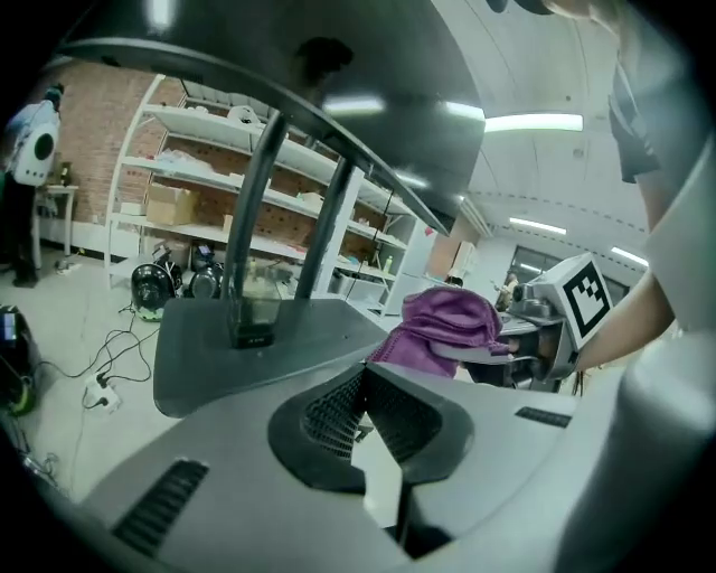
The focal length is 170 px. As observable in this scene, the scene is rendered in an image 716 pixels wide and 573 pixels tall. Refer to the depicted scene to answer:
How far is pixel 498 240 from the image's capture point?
13.283 feet

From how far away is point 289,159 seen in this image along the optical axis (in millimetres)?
1374

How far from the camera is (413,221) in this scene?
2.104m

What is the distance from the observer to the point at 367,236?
2.397 m

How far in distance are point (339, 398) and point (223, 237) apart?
146.7 cm

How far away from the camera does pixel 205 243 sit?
128.1cm

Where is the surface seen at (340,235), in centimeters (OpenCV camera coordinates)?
(-19.2, -43.5, 154.9)

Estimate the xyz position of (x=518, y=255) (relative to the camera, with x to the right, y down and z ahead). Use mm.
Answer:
(4349, -724, 3652)

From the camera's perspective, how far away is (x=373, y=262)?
251.4cm

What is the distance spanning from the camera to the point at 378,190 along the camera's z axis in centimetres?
159.9

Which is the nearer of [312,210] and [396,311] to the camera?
[312,210]

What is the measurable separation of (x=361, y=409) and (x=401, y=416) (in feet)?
0.119

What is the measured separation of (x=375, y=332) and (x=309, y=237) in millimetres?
1875

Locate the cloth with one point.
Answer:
[448,319]

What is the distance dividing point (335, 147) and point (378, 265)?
218.2 centimetres

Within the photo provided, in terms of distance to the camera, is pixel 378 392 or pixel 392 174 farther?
pixel 392 174

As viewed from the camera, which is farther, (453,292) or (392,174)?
(392,174)

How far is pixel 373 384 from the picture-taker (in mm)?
94
